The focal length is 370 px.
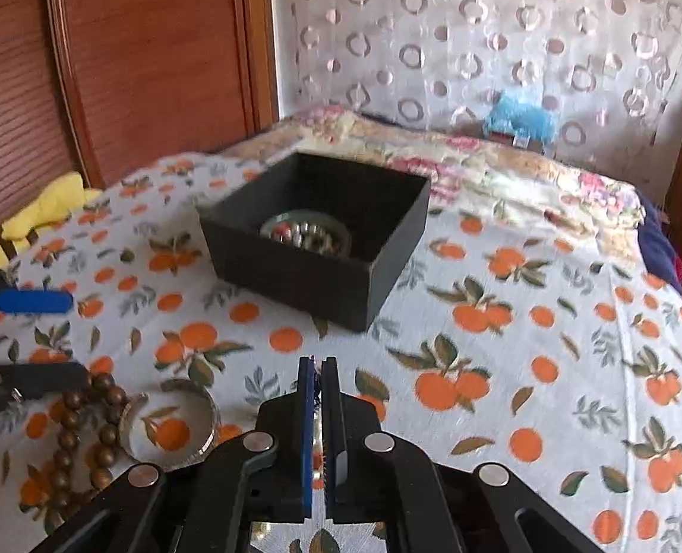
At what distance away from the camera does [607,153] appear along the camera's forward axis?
148.9 centimetres

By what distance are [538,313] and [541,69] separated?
1.88 m

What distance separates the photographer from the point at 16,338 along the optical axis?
0.22m

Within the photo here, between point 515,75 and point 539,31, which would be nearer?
point 539,31

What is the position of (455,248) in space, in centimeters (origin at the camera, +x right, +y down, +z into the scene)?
(9.7, -2.4, 29.9)

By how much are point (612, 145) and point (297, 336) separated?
2049 millimetres

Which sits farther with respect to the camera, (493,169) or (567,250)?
(493,169)

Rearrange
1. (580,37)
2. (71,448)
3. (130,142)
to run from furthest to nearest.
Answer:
(580,37), (130,142), (71,448)

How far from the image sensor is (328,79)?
200.7cm

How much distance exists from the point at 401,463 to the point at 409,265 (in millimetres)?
219

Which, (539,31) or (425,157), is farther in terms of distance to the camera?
(539,31)

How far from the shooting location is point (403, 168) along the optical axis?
43.82 inches

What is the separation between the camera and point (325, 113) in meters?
1.38

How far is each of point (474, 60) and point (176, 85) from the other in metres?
1.49

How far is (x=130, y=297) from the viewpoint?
0.26 m

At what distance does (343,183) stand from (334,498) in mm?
273

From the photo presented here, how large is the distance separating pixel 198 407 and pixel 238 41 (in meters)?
1.32

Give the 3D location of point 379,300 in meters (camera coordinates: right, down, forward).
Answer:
(0.025, 0.015, 0.233)

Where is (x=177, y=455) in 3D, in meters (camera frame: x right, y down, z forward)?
(-0.086, 0.097, 0.165)

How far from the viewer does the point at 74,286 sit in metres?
0.27

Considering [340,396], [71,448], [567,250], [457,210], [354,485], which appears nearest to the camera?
[354,485]

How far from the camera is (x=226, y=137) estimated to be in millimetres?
1236

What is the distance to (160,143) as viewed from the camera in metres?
0.97
